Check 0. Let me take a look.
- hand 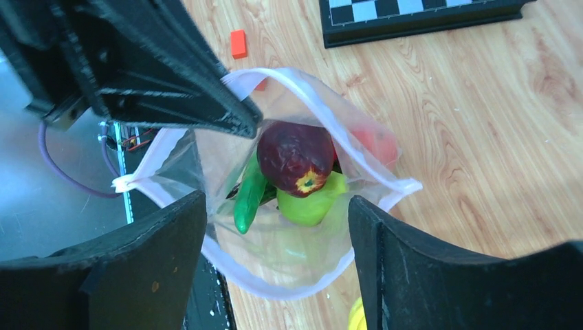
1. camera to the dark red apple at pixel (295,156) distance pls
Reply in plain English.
Its depth is about 245 mm.
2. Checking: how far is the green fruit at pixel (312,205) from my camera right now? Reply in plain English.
290 mm or so.
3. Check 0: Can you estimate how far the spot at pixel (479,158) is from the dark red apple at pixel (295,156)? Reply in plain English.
About 323 mm.
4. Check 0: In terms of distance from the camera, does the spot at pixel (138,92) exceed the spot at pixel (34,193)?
No
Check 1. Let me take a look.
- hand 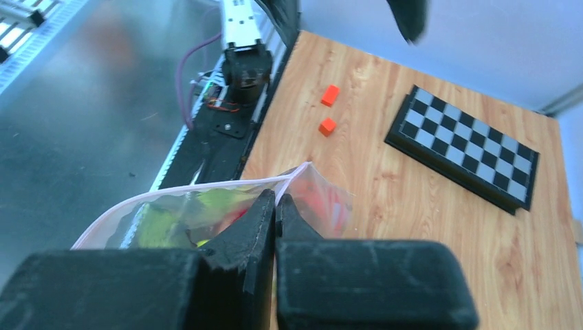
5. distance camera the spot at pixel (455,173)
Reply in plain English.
Close to 612 mm.
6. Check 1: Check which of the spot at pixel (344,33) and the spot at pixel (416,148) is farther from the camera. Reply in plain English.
That would be the spot at pixel (344,33).
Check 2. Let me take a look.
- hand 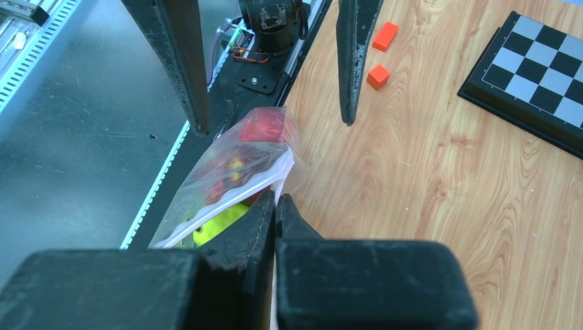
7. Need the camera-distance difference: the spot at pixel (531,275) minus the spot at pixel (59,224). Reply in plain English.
-67 mm, approximately.
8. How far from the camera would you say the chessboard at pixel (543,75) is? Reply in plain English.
Approximately 437 mm.
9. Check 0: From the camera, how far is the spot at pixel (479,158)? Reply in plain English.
The depth is 423 mm.
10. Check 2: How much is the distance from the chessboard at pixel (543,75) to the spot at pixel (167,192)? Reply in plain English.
Close to 598 mm.
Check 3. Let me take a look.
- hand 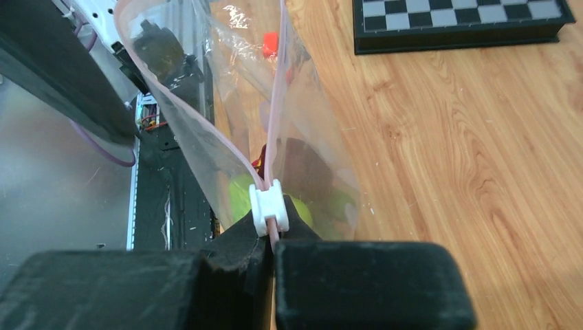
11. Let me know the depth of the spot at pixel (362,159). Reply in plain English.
Its depth is about 429 mm.
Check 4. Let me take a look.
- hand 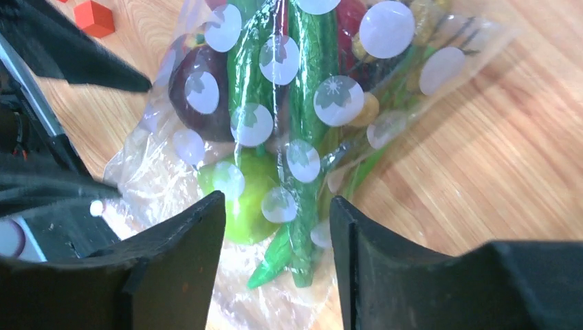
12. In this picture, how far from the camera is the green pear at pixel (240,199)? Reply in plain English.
The camera is 194 mm from the green pear at pixel (240,199).
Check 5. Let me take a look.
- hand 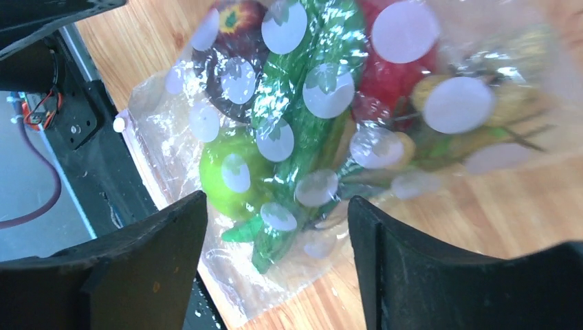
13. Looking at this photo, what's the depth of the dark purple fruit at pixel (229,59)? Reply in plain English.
Estimated at 169 mm.
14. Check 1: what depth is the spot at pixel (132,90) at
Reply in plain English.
Somewhere near 600 mm.
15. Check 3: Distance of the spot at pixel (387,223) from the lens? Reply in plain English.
Its depth is about 385 mm.
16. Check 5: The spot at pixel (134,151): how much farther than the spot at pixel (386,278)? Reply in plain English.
The gap is 230 mm.
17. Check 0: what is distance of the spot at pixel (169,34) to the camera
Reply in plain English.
It's roughly 129 mm from the lens.
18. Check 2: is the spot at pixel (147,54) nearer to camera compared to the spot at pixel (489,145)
No
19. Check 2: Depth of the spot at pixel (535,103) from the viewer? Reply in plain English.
Somewhere near 425 mm.
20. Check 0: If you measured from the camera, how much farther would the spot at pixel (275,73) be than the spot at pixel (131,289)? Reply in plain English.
Around 62 mm deeper.
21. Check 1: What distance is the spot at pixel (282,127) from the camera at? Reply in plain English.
That's 620 mm.
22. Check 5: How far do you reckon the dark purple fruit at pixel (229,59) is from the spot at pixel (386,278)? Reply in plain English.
139 mm
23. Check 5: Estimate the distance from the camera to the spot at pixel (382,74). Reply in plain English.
About 132 mm.
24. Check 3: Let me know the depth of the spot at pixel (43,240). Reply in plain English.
Approximately 451 mm.
